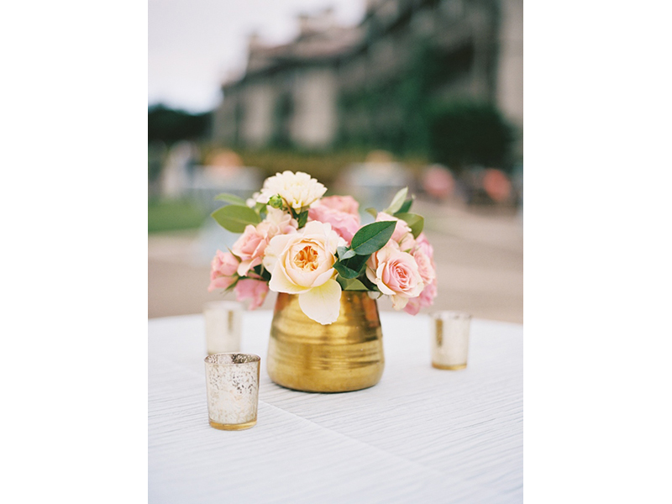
For this image, determine the depth of the cream flower seen at x=307, y=270. Answer in a sentence.
=> The z-distance from the camera to the cream flower seen at x=307, y=270 is 31.5 inches.
The mercury glass votive holder seen at x=232, y=390 width? Answer in a sentence.
=> Width-wise, the mercury glass votive holder seen at x=232, y=390 comes in at 2.0 inches.
width of the gold vase? Answer in a sentence.
=> For the gold vase, the width is 5.0 inches.
Measure how far the gold vase seen at x=326, y=346 and the floral arrangement seen at x=322, y=249 are from each other. Answer in a sentence.
=> Going straight from the gold vase seen at x=326, y=346 to the floral arrangement seen at x=322, y=249 covers 4.7 inches.
With the gripper opened to 7 inches, will the cream flower seen at x=307, y=270 fit between the fingers? Yes or no?
=> Yes
size check: the mercury glass votive holder seen at x=232, y=390 or the floral arrangement, which wins? Answer in a sentence.
=> The larger object between the mercury glass votive holder seen at x=232, y=390 and the floral arrangement turns out to be the floral arrangement.
